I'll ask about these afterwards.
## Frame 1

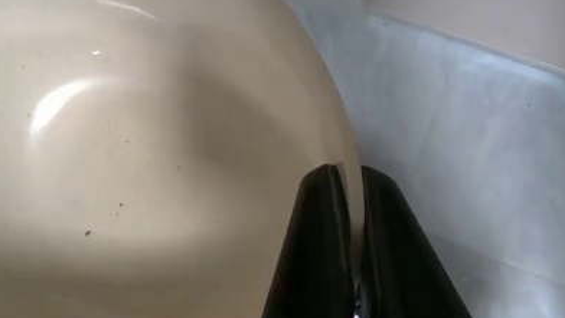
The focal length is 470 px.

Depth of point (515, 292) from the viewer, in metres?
0.640
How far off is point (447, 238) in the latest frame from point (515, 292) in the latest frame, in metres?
0.123
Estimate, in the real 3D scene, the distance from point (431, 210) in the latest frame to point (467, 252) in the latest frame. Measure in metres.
0.079
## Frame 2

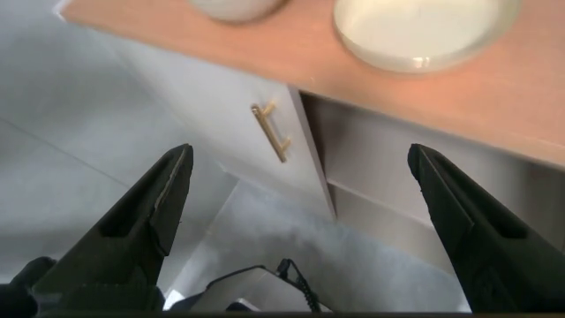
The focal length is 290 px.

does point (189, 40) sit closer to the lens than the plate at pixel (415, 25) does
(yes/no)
No.
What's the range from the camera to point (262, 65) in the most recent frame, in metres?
0.300
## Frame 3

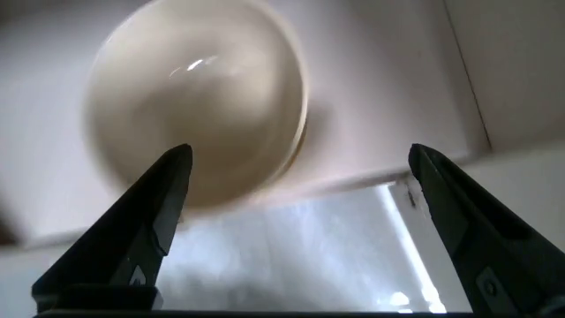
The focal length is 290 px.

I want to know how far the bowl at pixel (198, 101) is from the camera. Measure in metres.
0.231
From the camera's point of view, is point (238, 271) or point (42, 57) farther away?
point (238, 271)
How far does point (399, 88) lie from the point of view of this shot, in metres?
0.218
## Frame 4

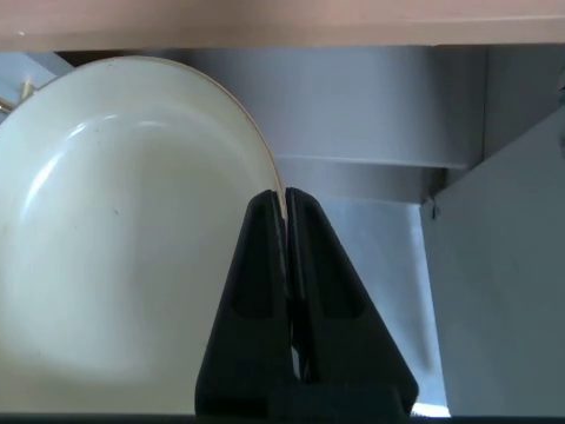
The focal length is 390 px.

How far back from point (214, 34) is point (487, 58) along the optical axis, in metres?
0.317
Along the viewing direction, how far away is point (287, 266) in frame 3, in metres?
0.631
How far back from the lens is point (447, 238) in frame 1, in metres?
0.662
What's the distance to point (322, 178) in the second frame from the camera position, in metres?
0.589
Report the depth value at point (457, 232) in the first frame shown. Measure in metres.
0.659
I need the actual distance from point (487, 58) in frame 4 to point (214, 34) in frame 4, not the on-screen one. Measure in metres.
0.436
